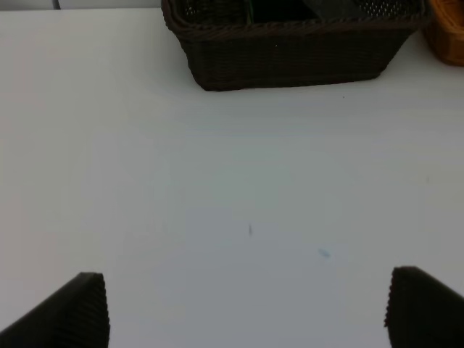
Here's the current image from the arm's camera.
Operator: Find: distance between gripper tips and the dark basket near [291, 43]. I need it in meters.
Robot: 0.395 m
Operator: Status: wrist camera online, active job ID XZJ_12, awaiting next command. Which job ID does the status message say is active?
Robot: XZJ_12
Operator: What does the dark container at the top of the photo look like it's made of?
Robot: Woven wicker or a wicker-like material
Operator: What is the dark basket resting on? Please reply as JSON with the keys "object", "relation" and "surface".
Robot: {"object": "dark basket", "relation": "on", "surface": "white tabletop"}
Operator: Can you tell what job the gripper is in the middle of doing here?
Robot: Unclear; the gripper isn't visibly holding anything
